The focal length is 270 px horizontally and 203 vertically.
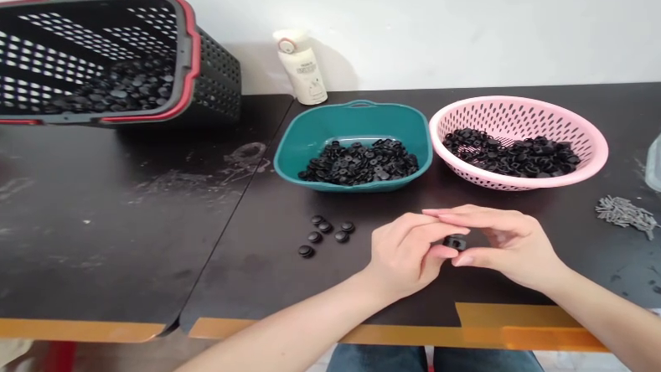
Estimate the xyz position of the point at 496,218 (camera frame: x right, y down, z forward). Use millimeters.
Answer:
(136, 36, 201)

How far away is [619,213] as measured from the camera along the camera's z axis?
299 millimetres

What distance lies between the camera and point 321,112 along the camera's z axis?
1.434ft

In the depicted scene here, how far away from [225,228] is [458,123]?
1.406ft

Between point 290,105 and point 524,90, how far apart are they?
0.511 m

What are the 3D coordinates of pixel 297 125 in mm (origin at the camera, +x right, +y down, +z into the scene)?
(-50, -128, 420)

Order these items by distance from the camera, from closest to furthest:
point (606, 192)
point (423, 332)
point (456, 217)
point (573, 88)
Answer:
1. point (456, 217)
2. point (423, 332)
3. point (606, 192)
4. point (573, 88)

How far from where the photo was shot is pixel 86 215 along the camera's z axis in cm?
50.5

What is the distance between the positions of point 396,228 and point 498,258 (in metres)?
0.086

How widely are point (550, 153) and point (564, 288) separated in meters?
0.253

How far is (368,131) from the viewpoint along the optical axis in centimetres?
45.6

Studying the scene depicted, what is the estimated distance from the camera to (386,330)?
0.292 m

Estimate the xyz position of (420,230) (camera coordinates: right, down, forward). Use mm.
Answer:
(70, 45, 202)

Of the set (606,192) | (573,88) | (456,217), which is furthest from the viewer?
(573,88)

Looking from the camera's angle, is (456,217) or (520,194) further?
(520,194)

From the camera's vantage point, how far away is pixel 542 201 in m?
0.340

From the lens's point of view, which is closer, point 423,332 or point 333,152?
point 423,332

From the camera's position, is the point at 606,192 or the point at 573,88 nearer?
the point at 606,192

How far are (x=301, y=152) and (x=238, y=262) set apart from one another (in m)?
0.215

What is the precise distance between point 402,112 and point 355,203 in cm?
21.4

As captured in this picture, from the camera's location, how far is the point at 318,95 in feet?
1.863

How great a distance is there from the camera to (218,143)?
1.835ft

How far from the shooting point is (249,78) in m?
0.623
